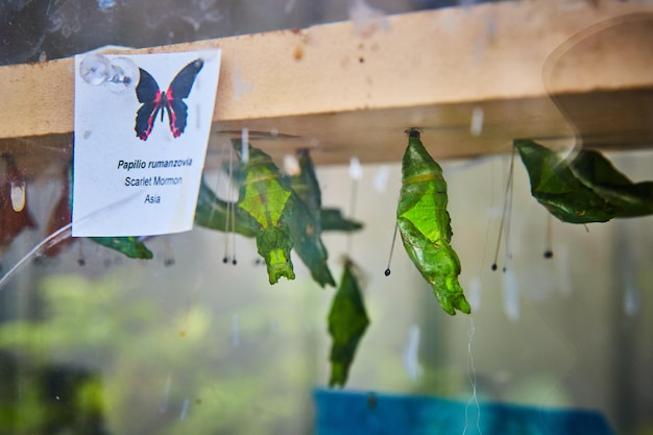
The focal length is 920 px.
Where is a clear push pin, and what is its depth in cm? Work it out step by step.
Location: (110, 72)
Edges: (79, 66), (138, 78)
Size in pixels = sqrt((138 - 79)**2 + (78 - 66)**2) = 60 px
Real size ~ 1.3 cm
Depth = focal length * real size / size in pixels = 920 * 1.3 / 60 = 19.9 cm
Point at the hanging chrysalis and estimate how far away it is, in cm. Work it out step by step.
Location: (428, 224)
Edges: (409, 130), (451, 314)
Size in pixels = sqrt((451 - 409)**2 + (314 - 130)**2) = 189 px
Real size ~ 4.0 cm
Depth = focal length * real size / size in pixels = 920 * 4.0 / 189 = 19.5 cm
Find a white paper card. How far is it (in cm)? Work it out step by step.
Location: (149, 161)
Edges: (103, 236), (185, 52)
Size in pixels = sqrt((185 - 103)**2 + (236 - 52)**2) = 201 px
Real size ~ 4.3 cm
Depth = focal length * real size / size in pixels = 920 * 4.3 / 201 = 19.7 cm
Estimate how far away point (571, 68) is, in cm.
17.7
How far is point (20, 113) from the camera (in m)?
0.211
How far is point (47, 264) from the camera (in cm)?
21.2
